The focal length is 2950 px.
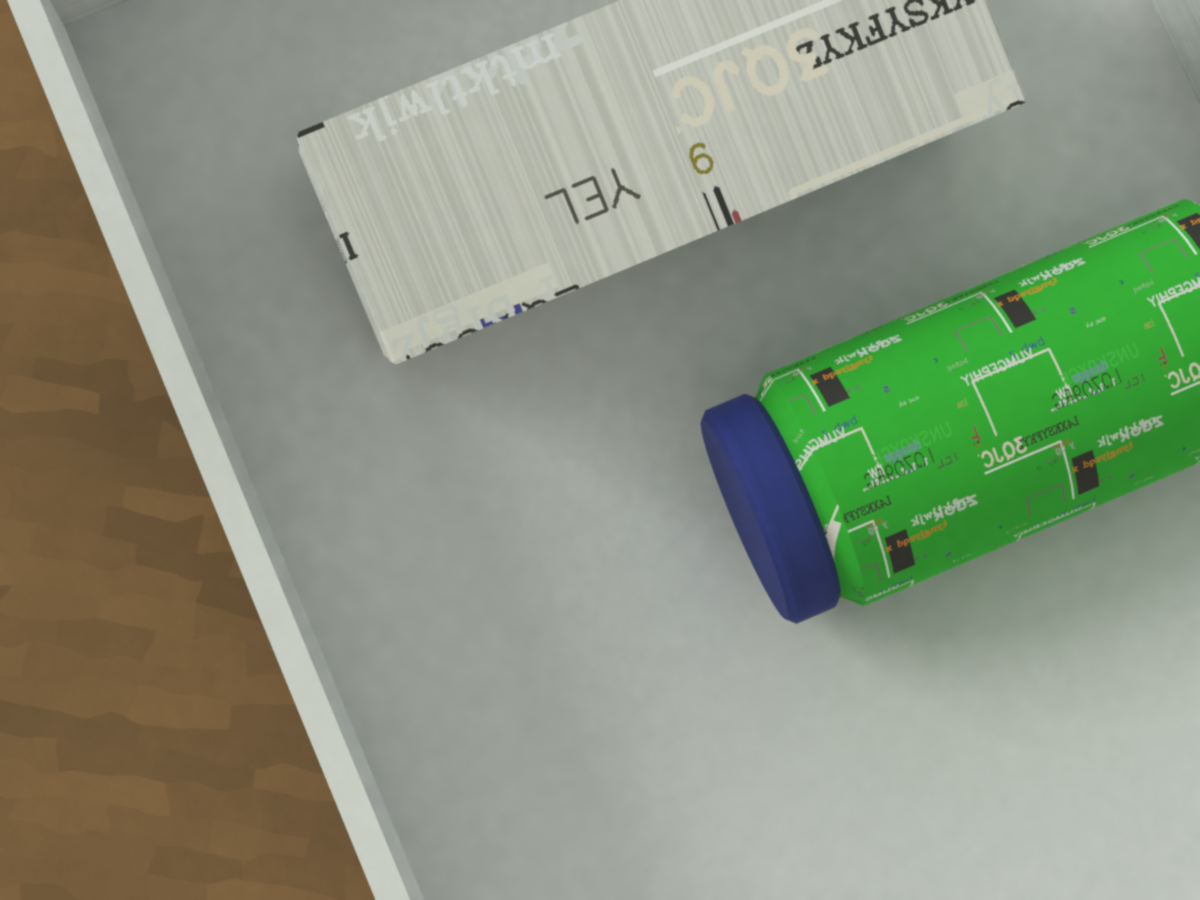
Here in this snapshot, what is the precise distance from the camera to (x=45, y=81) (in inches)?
29.66

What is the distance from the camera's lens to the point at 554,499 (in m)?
0.81

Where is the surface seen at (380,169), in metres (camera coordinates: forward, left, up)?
(0.724, 0.054, 0.069)

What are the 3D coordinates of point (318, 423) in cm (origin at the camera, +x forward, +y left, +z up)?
(81.2, 7.7, 0.7)

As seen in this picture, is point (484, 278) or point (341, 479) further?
point (341, 479)

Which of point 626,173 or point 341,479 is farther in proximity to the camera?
point 341,479

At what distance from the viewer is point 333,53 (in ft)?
2.72

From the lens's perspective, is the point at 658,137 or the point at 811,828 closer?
the point at 658,137

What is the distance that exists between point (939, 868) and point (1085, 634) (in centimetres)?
7.5

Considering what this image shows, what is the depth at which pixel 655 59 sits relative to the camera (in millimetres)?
729

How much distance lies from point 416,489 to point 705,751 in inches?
4.19

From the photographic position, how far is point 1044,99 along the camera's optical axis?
0.83 metres

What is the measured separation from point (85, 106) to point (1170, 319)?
0.28 meters

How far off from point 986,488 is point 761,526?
5.8cm

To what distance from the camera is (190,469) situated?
813 millimetres

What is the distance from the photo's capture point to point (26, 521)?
810mm

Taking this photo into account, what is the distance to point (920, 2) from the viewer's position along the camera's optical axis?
735 millimetres
